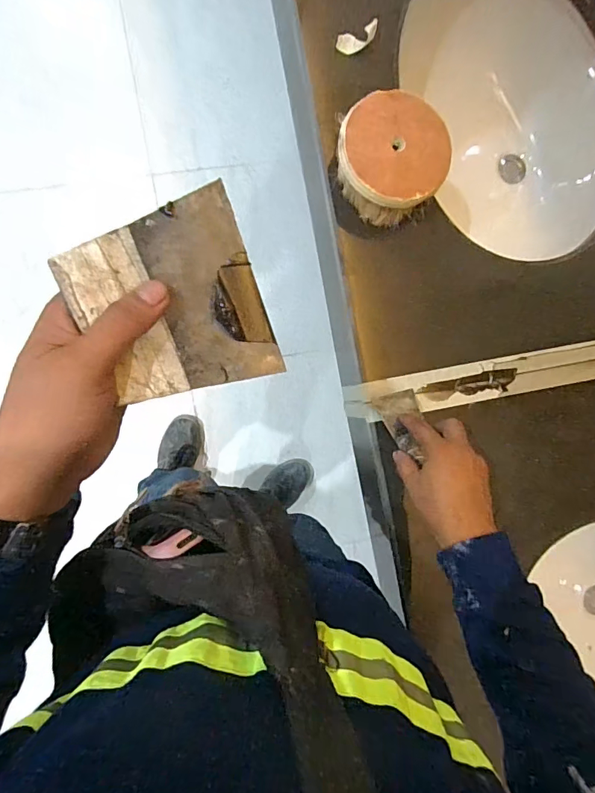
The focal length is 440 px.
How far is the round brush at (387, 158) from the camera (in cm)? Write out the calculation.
Opposite edges: (393, 89), (393, 226)
Physical size across the view ≈ 16.7 cm
Size in pixels = 226 − 89 = 137 px
Distance from the camera = focal length × physical size / size in pixels = 440 × 16.7 / 137 = 53.6 cm
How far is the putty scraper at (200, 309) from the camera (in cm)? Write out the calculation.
Opposite edges: (169, 201), (230, 383)
Physical size across the view ≈ 10.7 cm
Size in pixels = √((230 − 169)² + (383 − 201)²) = 192 px
Distance from the camera = focal length × physical size / size in pixels = 440 × 10.7 / 192 = 24.5 cm
